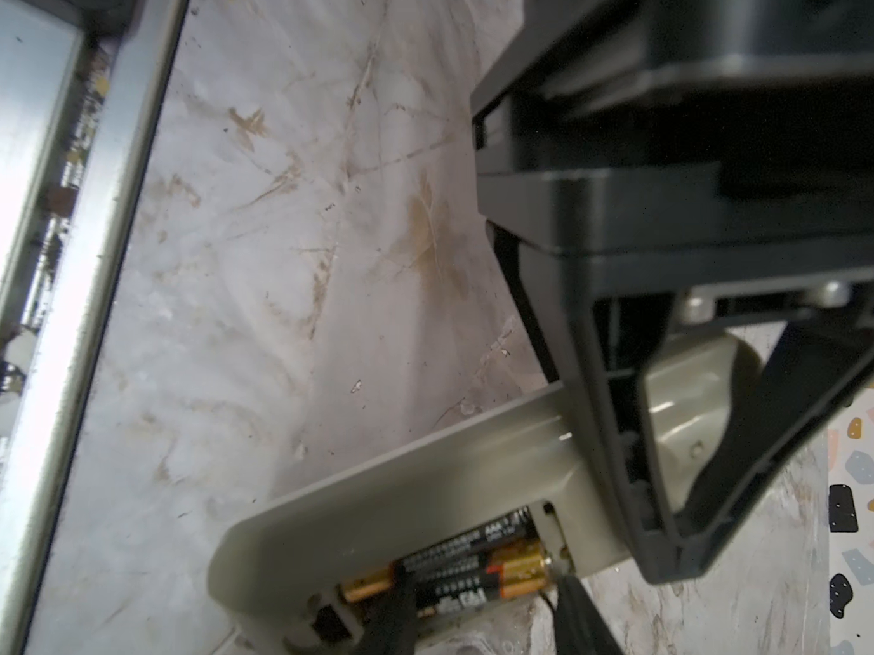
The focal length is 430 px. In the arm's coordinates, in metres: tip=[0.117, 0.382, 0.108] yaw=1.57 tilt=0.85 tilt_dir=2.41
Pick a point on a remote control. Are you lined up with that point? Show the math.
Remote control: pixel (415, 494)
Where the gripper would land, going straight down: (479, 598)
Error right in the picture ≈ -0.015 m
Error up in the picture ≈ 0.022 m
Picture right, in the arm's axes = (cos(yaw), sin(yaw)) = (cos(1.57), sin(1.57)) = (0.001, 1.000)
Picture up, in the arm's axes = (-sin(yaw), cos(yaw)) = (-1.000, 0.001)
Move = error right × picture right + error up × picture up = -0.015 × (0.001, 1.000) + 0.022 × (-1.000, 0.001) = (-0.022, -0.015) m
New position = tip + move = (0.117, 0.382) + (-0.022, -0.015) = (0.095, 0.367) m
Distance to move = √((-0.022)² + (-0.015)²) = 0.027 m
Lined up (within 0.02 m)? 0.027 ≥ 0.02, so no
